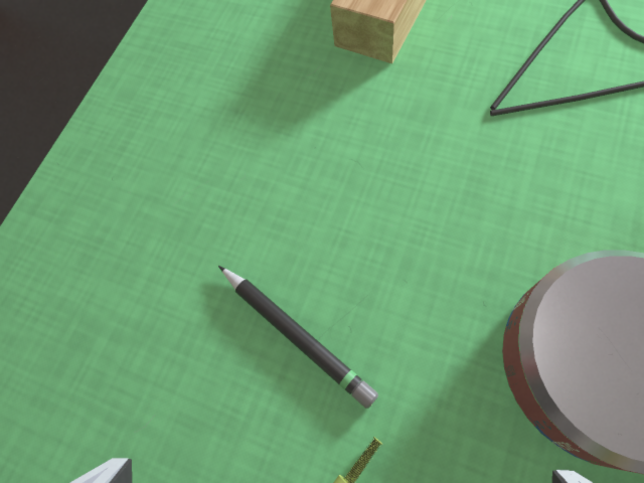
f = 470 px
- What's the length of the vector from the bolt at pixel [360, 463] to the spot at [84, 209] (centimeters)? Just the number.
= 20.1
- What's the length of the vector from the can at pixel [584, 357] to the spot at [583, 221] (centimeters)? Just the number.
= 8.3
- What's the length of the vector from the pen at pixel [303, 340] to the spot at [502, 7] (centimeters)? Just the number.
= 23.4
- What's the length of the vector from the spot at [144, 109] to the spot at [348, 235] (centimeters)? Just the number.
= 15.2
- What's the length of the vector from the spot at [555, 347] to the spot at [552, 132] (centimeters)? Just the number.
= 12.8
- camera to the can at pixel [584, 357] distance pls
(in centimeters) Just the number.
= 17.9
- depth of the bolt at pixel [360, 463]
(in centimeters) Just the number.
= 20.0
